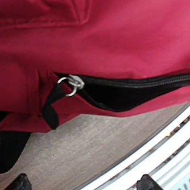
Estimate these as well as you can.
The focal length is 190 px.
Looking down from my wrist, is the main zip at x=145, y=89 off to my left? No.
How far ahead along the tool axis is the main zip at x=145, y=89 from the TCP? Close to 5.1 cm.
